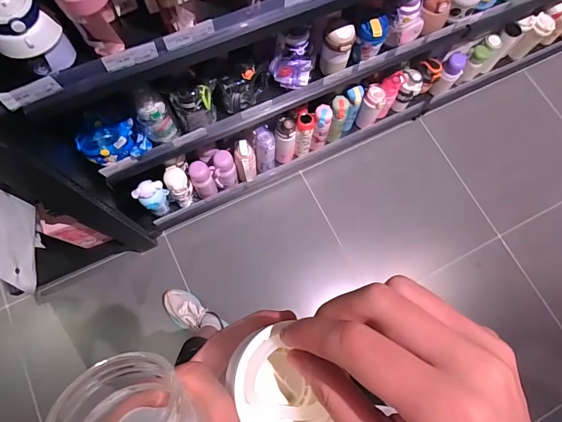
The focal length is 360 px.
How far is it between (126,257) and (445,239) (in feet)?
4.097

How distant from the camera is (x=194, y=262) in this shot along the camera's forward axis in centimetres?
142.9

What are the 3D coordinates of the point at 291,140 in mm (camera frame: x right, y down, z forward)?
(38, -245, 1263)

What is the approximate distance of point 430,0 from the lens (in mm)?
1025

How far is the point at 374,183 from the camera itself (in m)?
1.514

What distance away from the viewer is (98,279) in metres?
1.307

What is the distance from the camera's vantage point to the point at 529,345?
1371 mm

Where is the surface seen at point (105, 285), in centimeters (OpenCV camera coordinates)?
(-63.6, 26.9, 131.2)

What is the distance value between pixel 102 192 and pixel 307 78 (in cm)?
65.9

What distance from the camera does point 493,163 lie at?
1.481m

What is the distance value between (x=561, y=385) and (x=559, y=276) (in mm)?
455

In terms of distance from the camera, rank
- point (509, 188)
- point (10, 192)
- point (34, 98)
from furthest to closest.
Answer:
1. point (509, 188)
2. point (10, 192)
3. point (34, 98)

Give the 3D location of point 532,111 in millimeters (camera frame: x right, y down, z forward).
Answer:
(1039, -411, 1494)

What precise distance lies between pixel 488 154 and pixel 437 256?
1.540 feet

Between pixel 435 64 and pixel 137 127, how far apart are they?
1.080 metres

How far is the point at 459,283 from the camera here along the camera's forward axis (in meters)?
1.433

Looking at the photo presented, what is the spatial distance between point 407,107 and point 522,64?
56.9cm

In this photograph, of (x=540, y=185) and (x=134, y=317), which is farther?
(x=540, y=185)

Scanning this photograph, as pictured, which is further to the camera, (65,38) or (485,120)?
(485,120)

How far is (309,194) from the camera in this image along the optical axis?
4.840ft

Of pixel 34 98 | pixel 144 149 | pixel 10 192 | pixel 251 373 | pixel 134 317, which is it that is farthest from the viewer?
pixel 134 317

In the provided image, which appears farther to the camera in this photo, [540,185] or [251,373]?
[540,185]

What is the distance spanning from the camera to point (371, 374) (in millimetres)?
134
